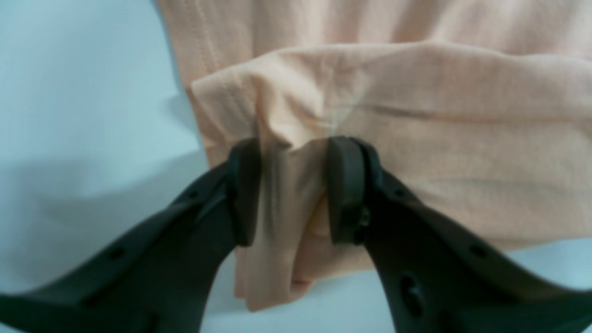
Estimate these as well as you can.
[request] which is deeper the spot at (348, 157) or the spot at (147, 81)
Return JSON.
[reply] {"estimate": "spot at (147, 81)"}
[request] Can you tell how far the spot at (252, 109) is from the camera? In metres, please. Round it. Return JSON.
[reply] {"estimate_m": 0.11}
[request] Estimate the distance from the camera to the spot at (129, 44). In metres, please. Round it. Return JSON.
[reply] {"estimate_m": 0.13}
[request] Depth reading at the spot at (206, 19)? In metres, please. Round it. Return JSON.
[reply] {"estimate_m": 0.12}
